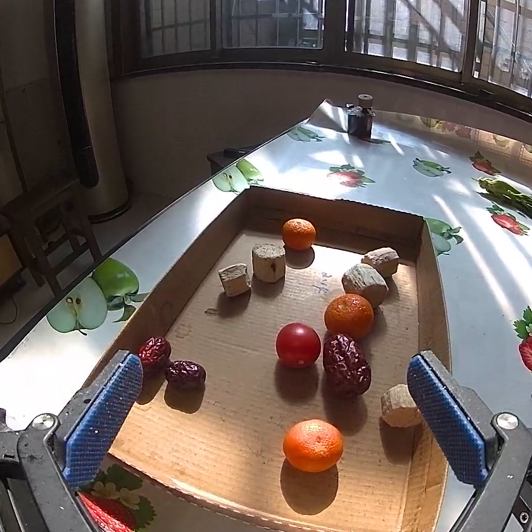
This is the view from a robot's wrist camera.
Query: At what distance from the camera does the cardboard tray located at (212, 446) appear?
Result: ~16.6 cm
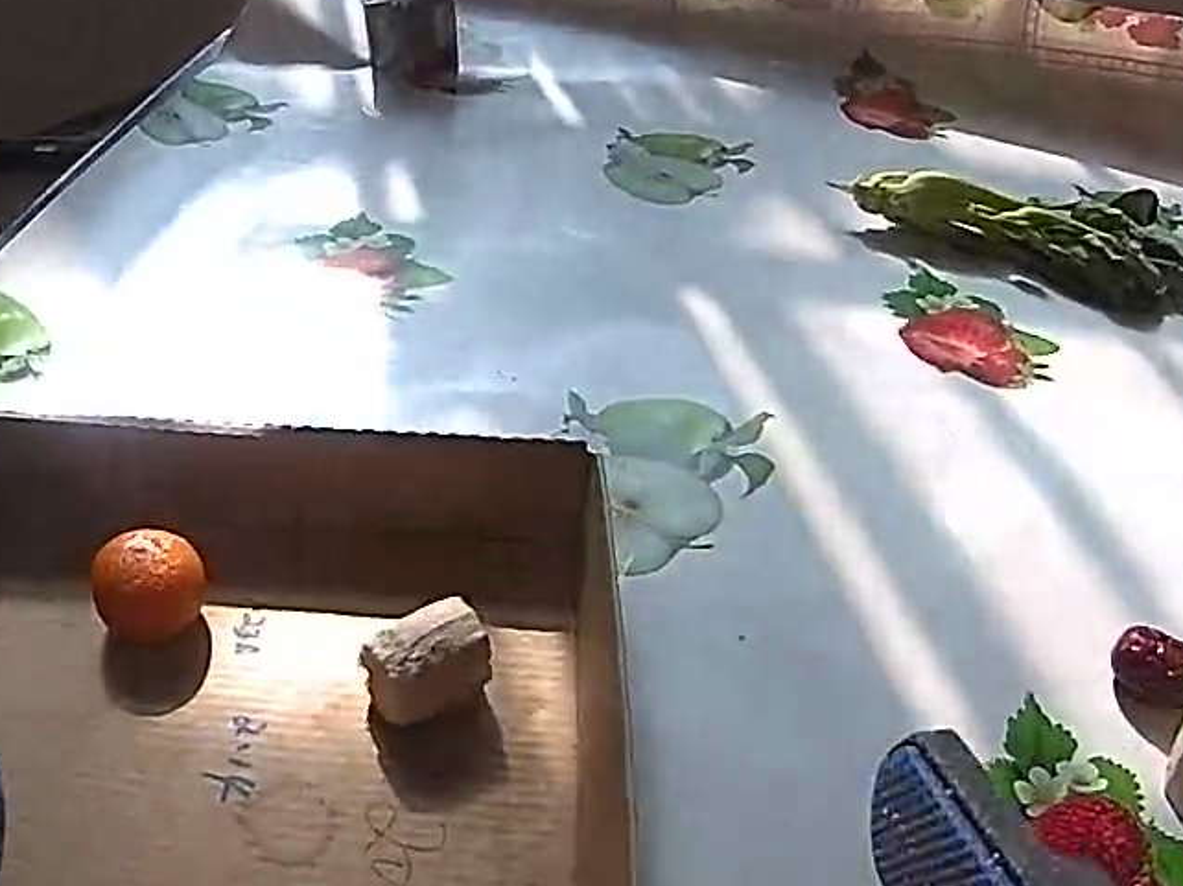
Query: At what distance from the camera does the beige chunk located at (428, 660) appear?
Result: ~28.5 cm
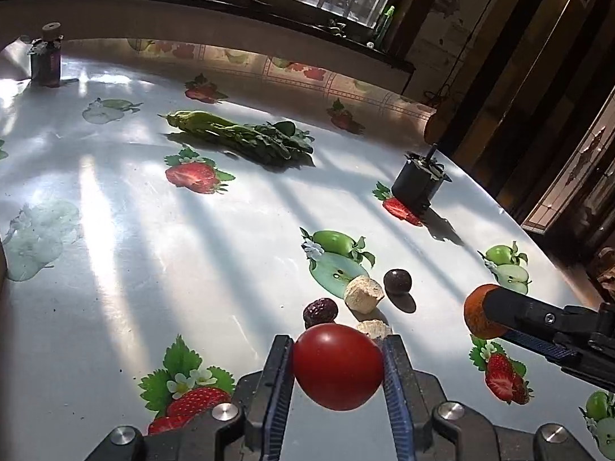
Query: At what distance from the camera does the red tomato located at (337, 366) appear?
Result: ~10.6 cm
